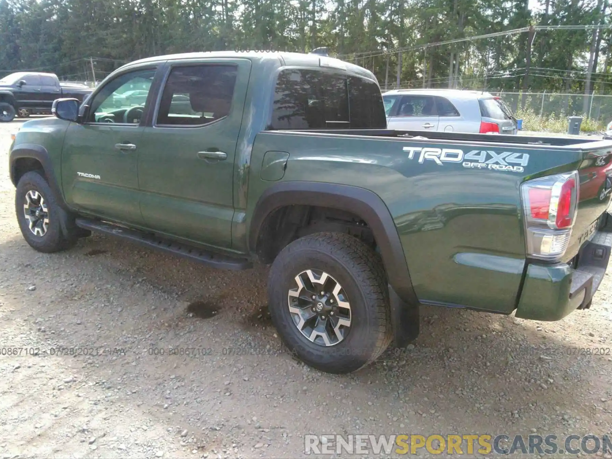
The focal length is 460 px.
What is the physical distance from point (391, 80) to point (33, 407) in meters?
52.8

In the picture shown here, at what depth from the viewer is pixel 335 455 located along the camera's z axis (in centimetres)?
235

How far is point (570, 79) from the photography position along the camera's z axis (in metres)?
42.7

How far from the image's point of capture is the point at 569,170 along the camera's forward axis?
2101 mm

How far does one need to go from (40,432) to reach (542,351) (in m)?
3.19

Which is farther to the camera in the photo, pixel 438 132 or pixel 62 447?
pixel 438 132

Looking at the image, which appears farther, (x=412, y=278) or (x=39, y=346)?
(x=39, y=346)

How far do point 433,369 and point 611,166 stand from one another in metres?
1.66

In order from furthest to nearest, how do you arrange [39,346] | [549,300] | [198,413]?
[39,346], [198,413], [549,300]

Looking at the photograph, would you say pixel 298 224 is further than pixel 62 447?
Yes

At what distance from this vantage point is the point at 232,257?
3458mm

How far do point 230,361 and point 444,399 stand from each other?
1.40 metres

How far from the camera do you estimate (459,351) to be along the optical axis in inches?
128

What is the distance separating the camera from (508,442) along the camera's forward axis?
2.42m

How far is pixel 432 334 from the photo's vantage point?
348cm

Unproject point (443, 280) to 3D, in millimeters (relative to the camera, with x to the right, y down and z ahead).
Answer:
(735, 273, 2436)

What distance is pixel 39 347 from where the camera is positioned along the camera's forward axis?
3251 millimetres

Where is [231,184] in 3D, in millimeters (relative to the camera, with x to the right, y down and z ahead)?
(-517, -311, 3178)

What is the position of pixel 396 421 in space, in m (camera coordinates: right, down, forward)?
(0.51, 1.08, 2.58)

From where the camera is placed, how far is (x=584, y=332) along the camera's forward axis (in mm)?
3481

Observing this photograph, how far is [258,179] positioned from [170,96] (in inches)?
49.0

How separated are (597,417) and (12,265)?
199 inches

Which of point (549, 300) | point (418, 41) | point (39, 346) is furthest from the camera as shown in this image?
point (418, 41)
